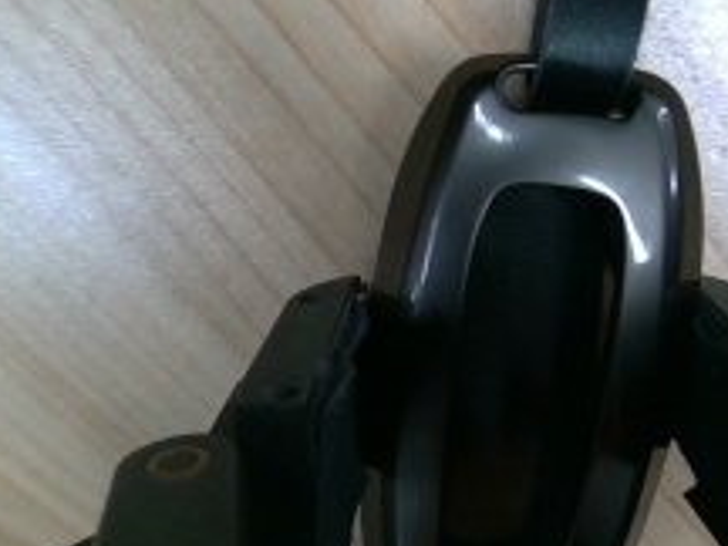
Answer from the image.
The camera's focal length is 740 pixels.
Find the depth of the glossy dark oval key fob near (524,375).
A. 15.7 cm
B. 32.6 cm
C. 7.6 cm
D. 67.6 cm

C

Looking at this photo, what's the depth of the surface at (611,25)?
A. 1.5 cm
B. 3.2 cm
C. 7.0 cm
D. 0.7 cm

C

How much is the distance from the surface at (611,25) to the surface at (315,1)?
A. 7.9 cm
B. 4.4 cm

B

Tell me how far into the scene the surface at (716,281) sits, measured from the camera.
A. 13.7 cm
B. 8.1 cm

B

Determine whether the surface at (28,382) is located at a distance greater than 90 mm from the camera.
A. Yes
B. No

A

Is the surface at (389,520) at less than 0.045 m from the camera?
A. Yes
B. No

B

